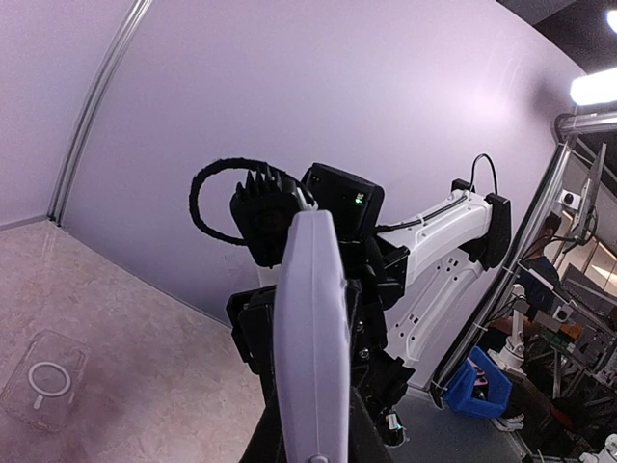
- Point x=386, y=84 or point x=107, y=346, farther from camera?
= point x=386, y=84
- how far between point x=107, y=346 and point x=134, y=63
Give it in centimeters. A rough figure will do. Just the number.
= 60
- Say the depth of point x=134, y=63. Give it in centimeters. A rough figure will do. Just the number.
= 63
- How far off is point x=386, y=84 from point x=71, y=126 (centimeters)? A rough figure will do. Just the number.
= 70
- How far from the camera would you say point x=71, y=126 is (centimeters)? A rough figure will do. Just the number.
= 62
- So how far away from us is point x=204, y=268 in this picture (centimeters)? A rough figure will do. Just the number.
= 71
